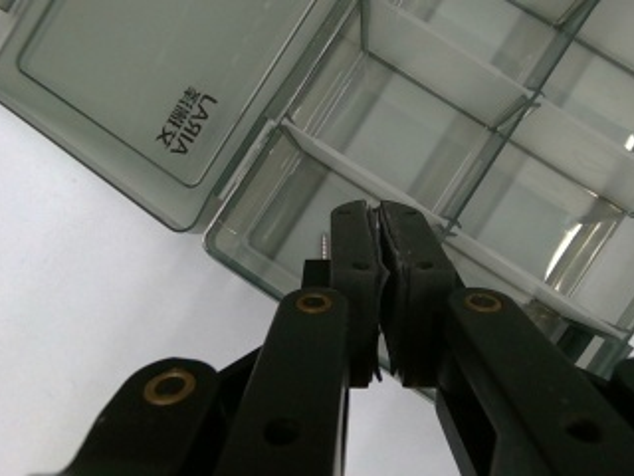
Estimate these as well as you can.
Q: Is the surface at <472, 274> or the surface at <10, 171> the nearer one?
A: the surface at <472, 274>
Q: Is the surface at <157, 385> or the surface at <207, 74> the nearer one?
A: the surface at <157, 385>
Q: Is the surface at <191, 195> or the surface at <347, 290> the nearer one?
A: the surface at <347, 290>
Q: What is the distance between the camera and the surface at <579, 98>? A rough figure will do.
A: approx. 165 mm
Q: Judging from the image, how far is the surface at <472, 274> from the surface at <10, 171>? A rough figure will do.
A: approx. 202 mm
